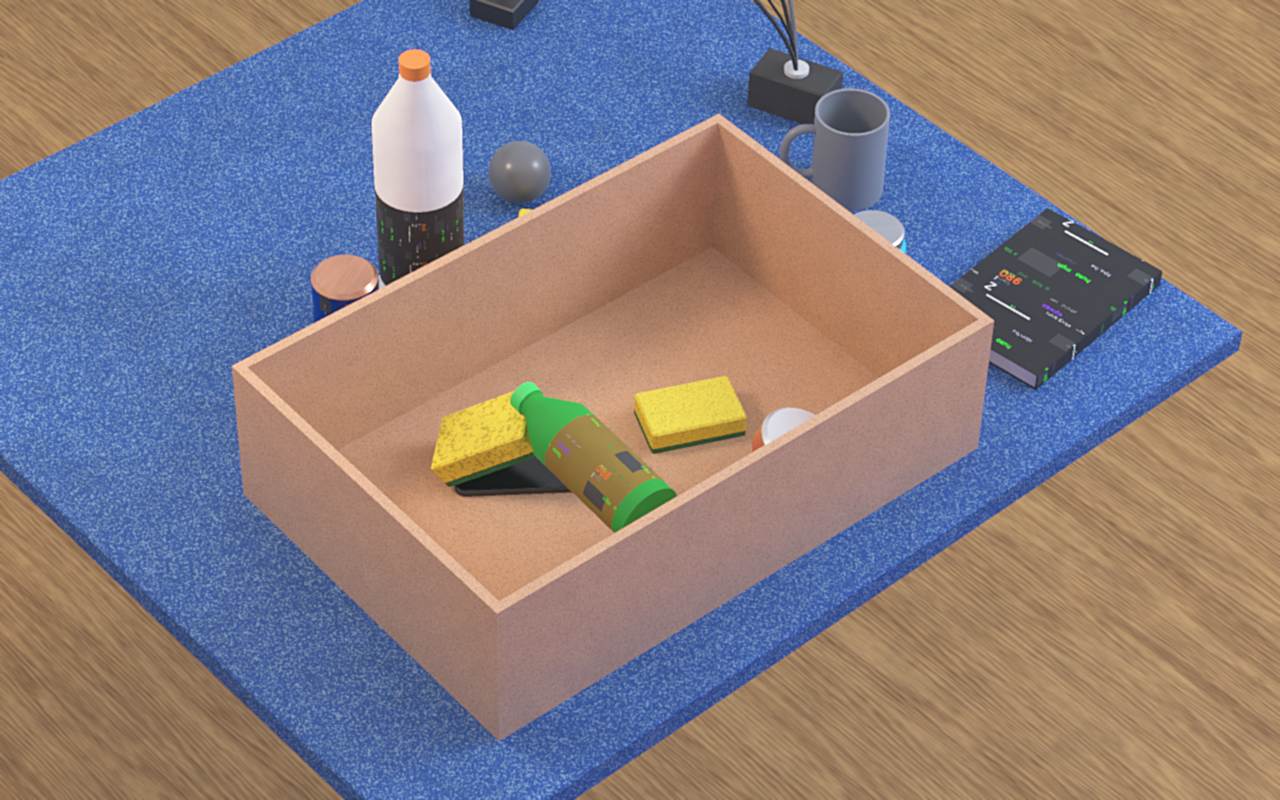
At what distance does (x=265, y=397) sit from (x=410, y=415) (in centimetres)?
25.6

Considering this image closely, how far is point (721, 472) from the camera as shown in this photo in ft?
9.67

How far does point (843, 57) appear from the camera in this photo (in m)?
5.18

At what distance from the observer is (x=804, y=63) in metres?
3.57

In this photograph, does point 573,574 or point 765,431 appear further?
point 765,431

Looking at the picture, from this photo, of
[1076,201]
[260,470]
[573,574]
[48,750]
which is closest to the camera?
[573,574]

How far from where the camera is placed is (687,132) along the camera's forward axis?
3298mm

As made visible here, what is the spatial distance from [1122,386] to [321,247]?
0.84 meters

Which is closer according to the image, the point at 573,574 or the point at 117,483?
the point at 573,574

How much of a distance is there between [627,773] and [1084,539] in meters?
0.75

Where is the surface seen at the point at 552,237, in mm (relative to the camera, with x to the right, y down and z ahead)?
(-87, -161, 3234)

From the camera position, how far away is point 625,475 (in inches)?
118.16

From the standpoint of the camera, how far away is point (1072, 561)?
439.8 cm

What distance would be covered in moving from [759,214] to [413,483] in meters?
0.46

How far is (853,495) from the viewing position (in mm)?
3111

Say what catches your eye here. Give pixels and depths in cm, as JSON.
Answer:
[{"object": "sponge", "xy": [689, 414], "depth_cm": 320.4}]

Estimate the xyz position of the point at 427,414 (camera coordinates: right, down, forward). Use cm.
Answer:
(-21.1, 1.4, 323.5)

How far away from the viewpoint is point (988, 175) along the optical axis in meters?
3.52
